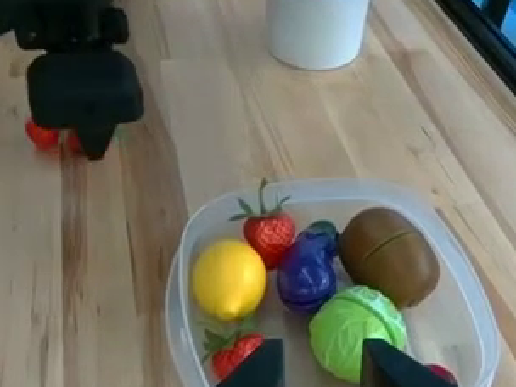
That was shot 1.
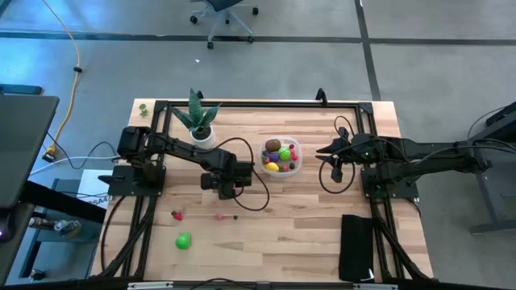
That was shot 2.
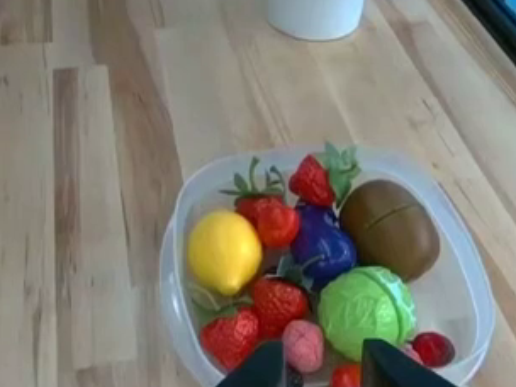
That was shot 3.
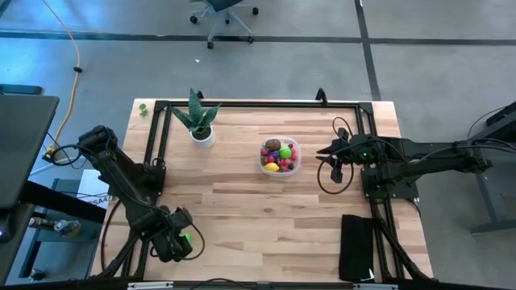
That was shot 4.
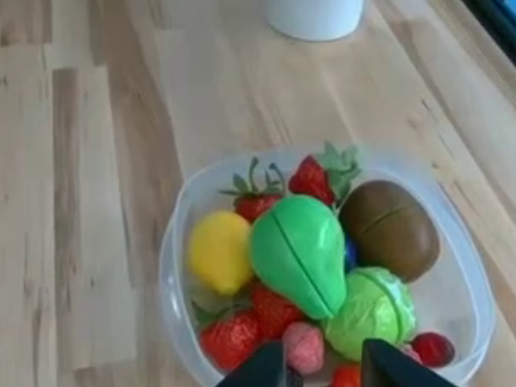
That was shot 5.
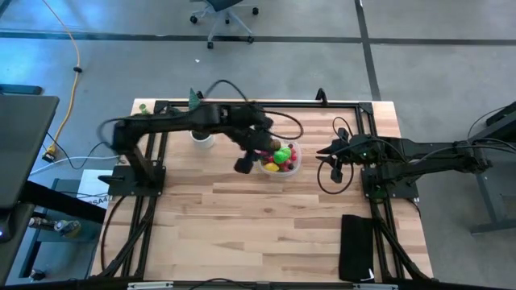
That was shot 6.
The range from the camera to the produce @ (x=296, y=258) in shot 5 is 27.9 cm.
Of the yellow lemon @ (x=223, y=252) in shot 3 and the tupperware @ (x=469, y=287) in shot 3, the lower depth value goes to the yellow lemon.
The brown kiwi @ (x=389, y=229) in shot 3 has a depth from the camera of 31.1 cm.
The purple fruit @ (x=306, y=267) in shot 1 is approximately 3.1 cm in width.
